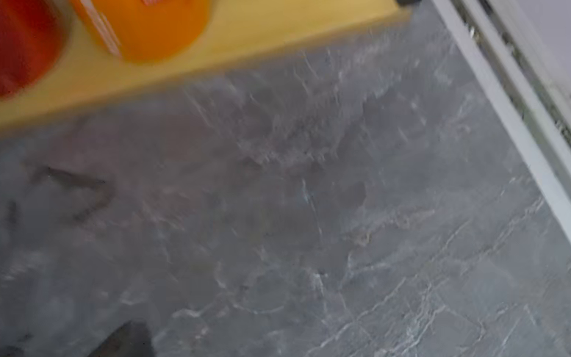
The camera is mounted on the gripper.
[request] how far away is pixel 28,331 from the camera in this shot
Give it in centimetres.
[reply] 25.6 cm
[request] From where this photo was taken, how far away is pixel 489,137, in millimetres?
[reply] 273 mm
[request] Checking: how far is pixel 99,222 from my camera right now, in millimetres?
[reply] 268 mm
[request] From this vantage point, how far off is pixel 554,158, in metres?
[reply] 0.273 m
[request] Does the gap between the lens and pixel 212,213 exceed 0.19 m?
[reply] yes
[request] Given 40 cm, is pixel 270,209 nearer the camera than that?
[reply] yes
